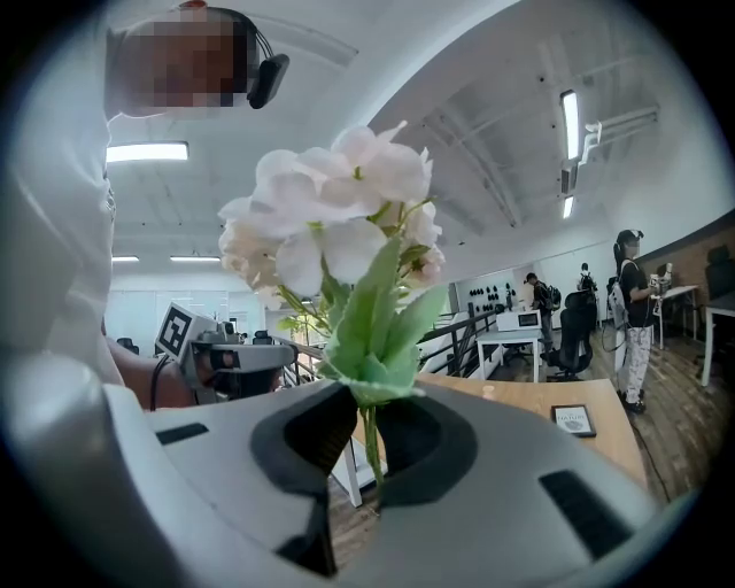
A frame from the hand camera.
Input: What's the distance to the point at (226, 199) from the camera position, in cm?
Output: 250.5 cm
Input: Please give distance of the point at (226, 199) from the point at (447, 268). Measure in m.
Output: 7.089 m
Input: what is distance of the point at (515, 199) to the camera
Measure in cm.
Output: 304.0 cm
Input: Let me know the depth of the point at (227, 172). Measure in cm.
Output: 197.6 cm
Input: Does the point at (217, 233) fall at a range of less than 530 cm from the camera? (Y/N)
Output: Y
